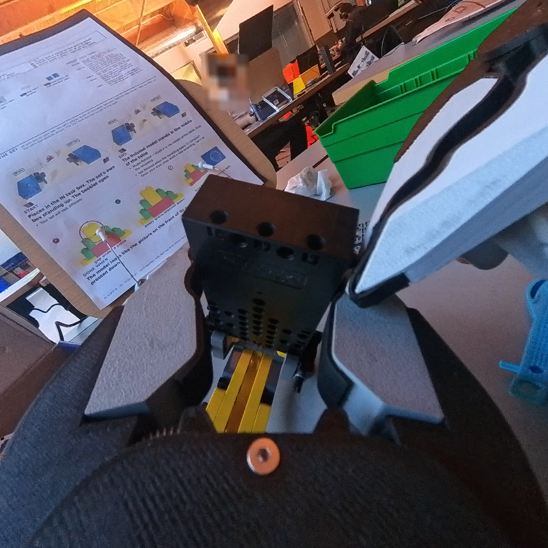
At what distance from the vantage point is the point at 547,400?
13.4 centimetres

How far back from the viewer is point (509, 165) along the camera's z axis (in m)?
0.065

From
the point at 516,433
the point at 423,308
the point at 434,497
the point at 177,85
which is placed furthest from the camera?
the point at 177,85

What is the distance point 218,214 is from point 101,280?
31.1 cm

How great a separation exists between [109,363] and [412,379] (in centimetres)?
7.8

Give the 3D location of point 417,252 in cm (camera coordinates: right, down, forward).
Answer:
(4.0, -0.6, 7.6)

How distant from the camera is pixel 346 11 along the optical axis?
3997mm

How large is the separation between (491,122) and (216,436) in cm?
10.7

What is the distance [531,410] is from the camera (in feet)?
0.441

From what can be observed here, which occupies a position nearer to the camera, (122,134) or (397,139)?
(397,139)

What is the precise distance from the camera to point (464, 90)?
0.357 feet

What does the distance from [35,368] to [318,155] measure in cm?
67.8

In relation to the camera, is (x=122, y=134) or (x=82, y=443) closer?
(x=82, y=443)

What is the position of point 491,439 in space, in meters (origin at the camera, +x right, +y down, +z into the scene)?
(0.045, 0.034, 0.058)

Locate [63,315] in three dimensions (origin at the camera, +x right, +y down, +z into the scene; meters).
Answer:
(-1.298, 0.249, 1.615)

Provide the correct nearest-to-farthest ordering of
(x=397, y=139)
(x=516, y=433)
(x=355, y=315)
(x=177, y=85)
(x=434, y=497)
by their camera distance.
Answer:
1. (x=434, y=497)
2. (x=355, y=315)
3. (x=516, y=433)
4. (x=397, y=139)
5. (x=177, y=85)

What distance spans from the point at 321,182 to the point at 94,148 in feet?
1.084

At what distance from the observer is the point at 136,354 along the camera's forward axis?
7.3 centimetres

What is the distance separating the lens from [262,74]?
5.878 ft

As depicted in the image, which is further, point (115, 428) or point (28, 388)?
point (28, 388)

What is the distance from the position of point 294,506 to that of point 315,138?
3.033 meters

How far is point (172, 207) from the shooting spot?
370 mm

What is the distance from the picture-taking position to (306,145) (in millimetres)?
2669
